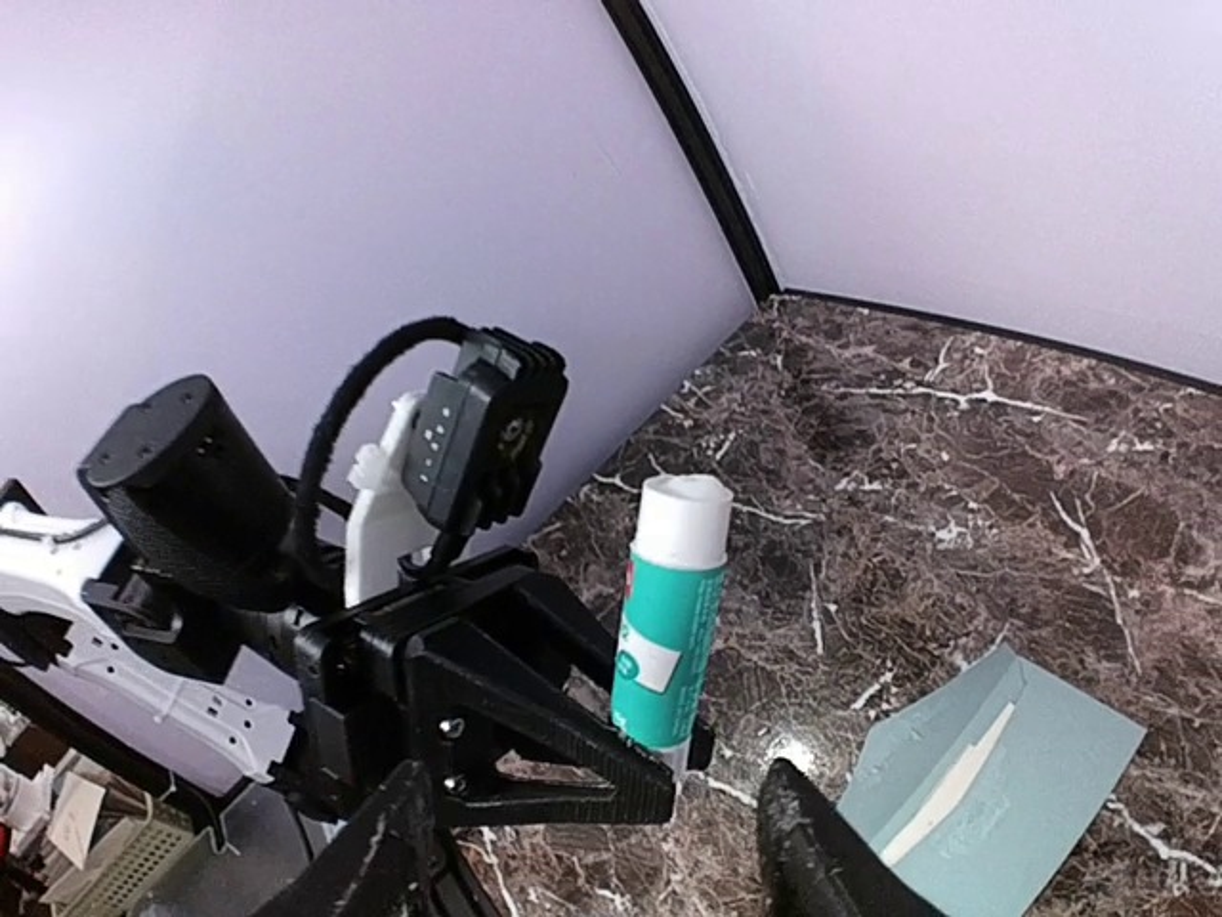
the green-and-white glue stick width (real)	22 mm
